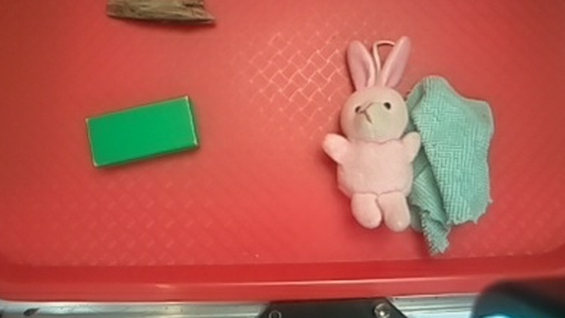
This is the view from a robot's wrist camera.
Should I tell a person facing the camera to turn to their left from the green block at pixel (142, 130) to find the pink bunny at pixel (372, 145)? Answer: Yes.
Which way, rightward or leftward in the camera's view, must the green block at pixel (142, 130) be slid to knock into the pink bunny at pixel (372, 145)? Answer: Rightward.
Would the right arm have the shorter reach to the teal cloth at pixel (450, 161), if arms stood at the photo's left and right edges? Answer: Yes.
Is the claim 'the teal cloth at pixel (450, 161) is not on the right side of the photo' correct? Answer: No.
